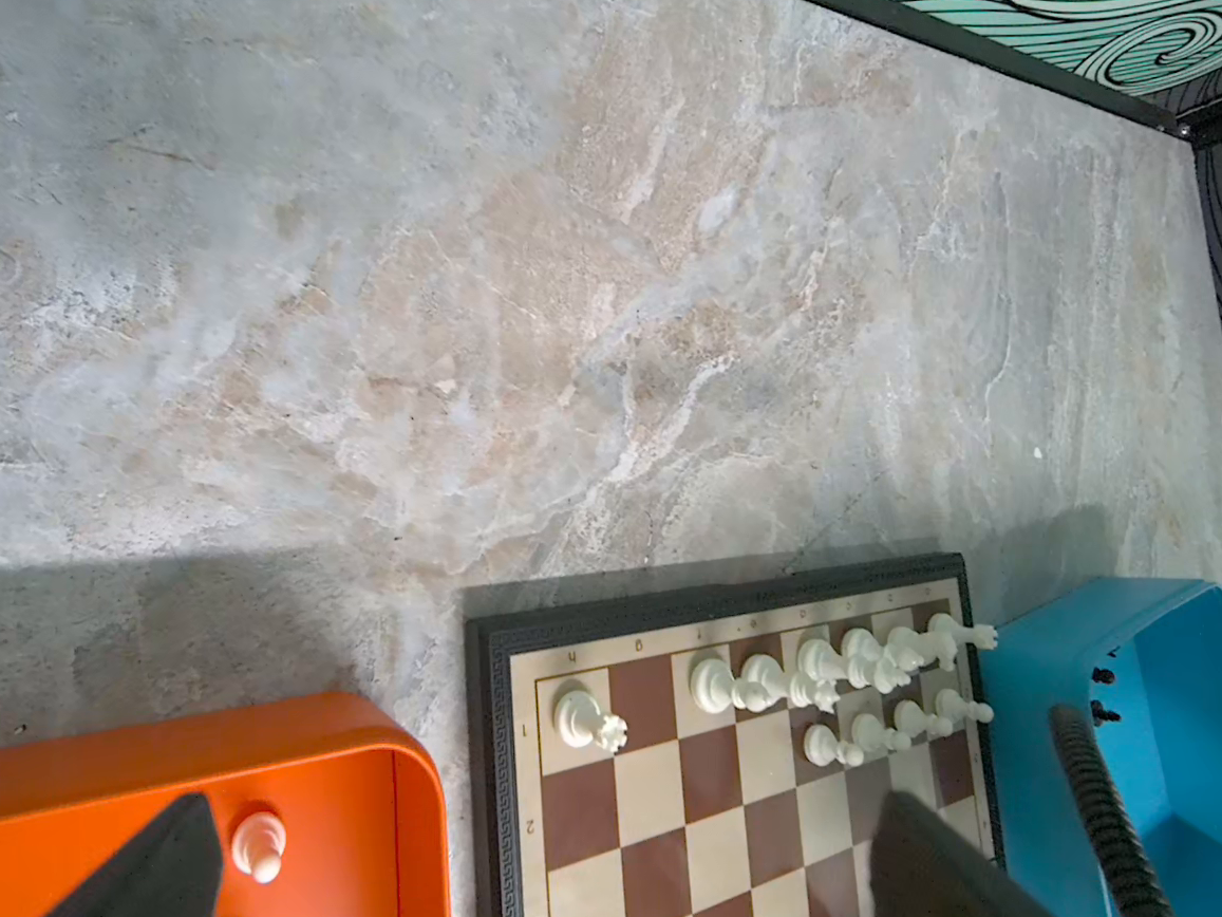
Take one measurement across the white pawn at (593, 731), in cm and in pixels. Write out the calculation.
Actual size: about 2.8 cm
Edges: (557, 701), (617, 751)
Size in pixels = sqrt((617 - 557)^2 + (751 - 701)^2) = 78 px
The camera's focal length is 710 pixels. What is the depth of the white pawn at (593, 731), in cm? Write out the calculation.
Distance = focal length * actual size / size in pixels = 710 * 2.8 / 78 = 25.5 cm
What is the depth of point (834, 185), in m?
0.402
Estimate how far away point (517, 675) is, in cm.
25.9
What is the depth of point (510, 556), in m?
0.281
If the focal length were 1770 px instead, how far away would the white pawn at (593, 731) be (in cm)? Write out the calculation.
Distance = focal length * actual size / size in pixels = 1770 * 2.8 / 78 = 63.5 cm
